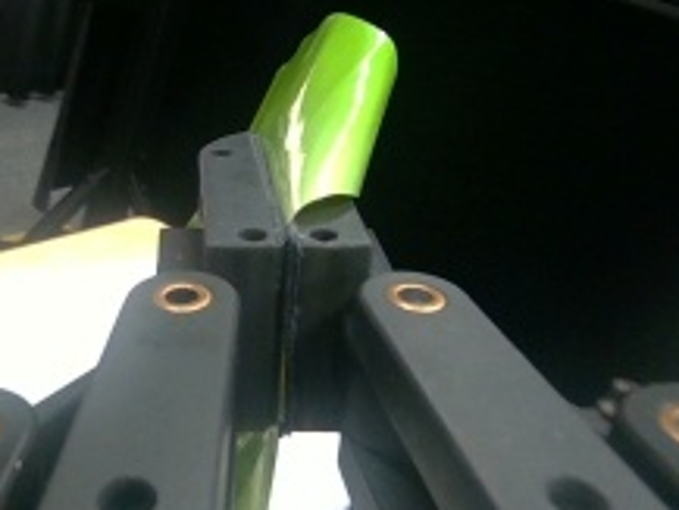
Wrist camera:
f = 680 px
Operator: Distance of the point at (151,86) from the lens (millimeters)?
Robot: Approximately 1438 mm.
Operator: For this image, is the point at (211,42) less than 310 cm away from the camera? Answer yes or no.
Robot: Yes
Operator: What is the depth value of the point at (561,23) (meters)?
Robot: The depth is 1.100 m.
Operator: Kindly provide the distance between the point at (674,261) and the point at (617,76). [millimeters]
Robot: I'd say 281 mm.
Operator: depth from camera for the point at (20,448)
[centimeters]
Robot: Close to 5.4 cm.
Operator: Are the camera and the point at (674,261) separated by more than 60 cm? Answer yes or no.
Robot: Yes
